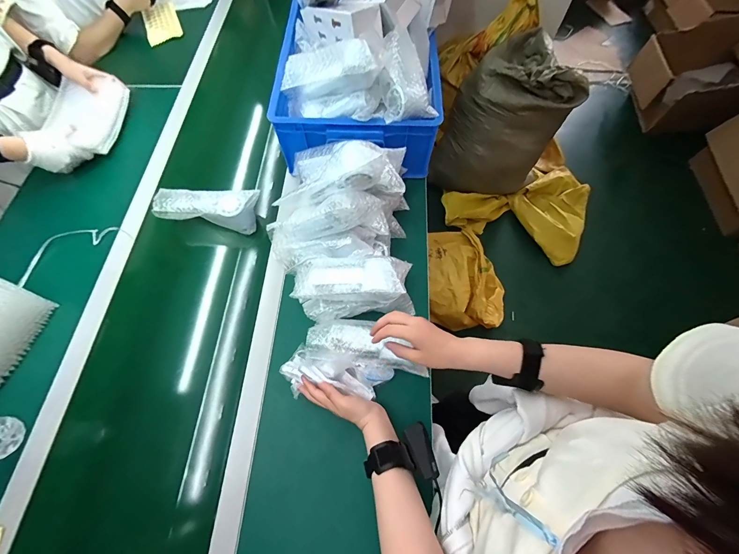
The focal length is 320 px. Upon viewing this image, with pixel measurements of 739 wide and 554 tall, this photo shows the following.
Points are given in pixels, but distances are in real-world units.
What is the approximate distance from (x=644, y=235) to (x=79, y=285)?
2206mm

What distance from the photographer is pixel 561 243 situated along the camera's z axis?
145.8cm

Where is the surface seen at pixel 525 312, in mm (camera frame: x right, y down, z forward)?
(710, 161, 1456)

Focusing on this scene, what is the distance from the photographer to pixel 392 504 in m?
0.392

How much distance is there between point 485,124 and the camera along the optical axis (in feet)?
4.310

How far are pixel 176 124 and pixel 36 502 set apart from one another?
819mm

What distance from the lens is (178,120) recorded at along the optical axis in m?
0.830

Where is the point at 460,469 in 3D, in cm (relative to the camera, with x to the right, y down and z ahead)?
(11.5, 24.5, 40.7)

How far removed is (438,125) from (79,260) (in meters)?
0.799

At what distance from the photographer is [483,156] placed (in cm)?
143.0

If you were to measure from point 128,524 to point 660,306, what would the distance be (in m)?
1.998

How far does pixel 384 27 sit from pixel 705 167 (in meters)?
1.906

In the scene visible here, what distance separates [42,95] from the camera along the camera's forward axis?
785 mm

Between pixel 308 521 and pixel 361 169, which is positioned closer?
pixel 361 169

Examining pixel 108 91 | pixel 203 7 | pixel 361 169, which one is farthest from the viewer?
pixel 203 7

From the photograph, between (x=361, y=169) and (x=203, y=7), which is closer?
(x=361, y=169)

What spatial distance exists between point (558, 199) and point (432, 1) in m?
1.183

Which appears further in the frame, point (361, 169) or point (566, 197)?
point (566, 197)

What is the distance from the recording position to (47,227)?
71.7cm

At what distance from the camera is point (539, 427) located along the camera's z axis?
1.344 feet

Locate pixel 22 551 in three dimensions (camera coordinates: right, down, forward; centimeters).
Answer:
(-53.1, 42.0, 49.0)

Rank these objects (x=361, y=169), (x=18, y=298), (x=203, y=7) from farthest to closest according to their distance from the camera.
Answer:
1. (x=203, y=7)
2. (x=18, y=298)
3. (x=361, y=169)

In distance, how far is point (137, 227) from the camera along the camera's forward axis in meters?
0.714
